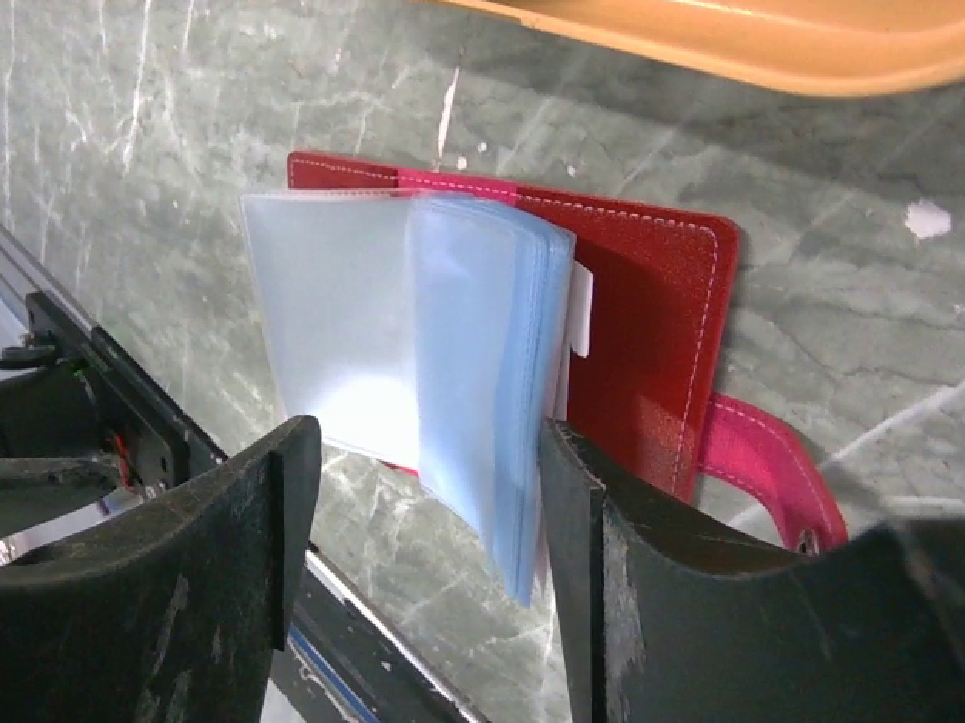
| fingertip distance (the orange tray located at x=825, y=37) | 10.8 cm |
